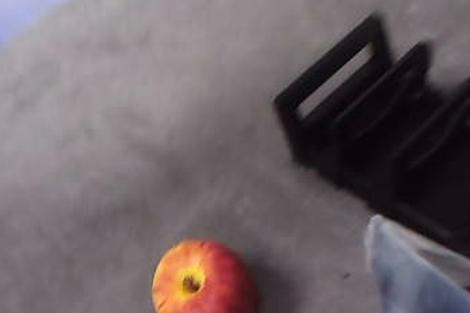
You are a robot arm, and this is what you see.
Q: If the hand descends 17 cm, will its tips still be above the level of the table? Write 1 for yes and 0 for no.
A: 1.
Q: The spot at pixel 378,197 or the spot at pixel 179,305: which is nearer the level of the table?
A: spot at pixel 378,197
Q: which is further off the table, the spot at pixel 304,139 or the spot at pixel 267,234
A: spot at pixel 304,139
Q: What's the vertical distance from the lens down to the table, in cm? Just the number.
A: 41.3
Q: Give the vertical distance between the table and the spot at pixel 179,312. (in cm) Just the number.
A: 5.7
